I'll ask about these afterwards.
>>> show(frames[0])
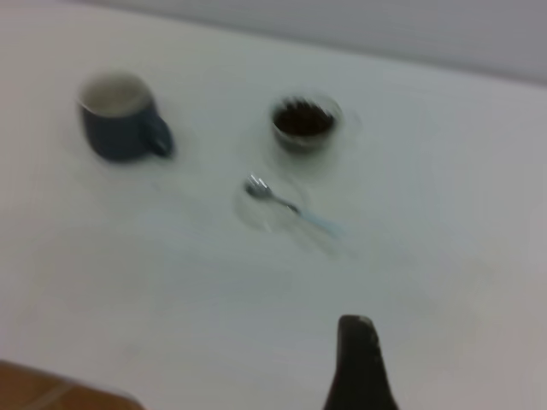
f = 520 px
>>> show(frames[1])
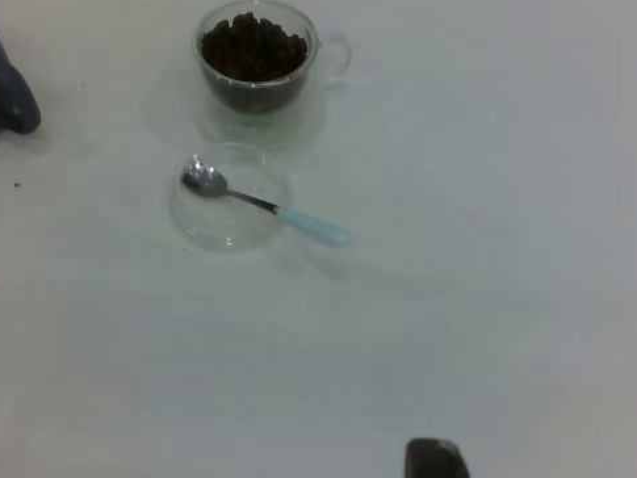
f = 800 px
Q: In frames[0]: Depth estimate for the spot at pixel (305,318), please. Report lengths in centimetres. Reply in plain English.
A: Close to 52.5 centimeters.
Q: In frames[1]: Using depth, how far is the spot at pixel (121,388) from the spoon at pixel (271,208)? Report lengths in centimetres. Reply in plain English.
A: Best guess: 16.4 centimeters.
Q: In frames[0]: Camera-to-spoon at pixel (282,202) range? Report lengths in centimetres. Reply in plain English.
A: About 60.6 centimeters.
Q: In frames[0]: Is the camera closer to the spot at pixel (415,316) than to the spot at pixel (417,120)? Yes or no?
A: yes
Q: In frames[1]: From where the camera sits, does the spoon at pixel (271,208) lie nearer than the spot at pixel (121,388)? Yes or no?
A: no
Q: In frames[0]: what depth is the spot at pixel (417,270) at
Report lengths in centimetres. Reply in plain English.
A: About 56.1 centimeters from the camera.
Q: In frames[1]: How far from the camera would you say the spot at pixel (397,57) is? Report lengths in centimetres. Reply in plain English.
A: 65.0 centimeters, roughly.
